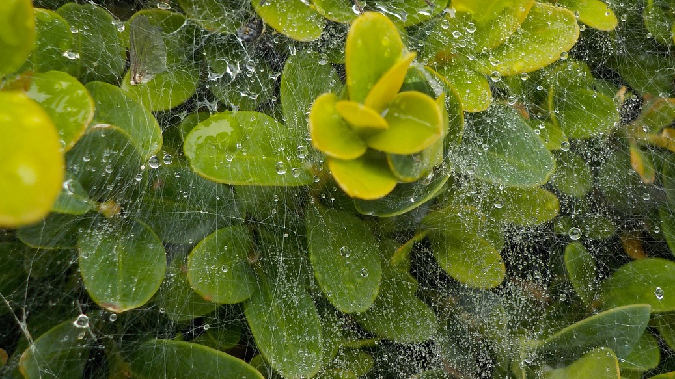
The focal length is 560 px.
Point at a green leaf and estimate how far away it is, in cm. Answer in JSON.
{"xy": [246, 150], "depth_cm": 8.1}
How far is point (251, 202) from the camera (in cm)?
8.6
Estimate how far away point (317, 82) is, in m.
0.090
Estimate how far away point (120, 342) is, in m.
0.085
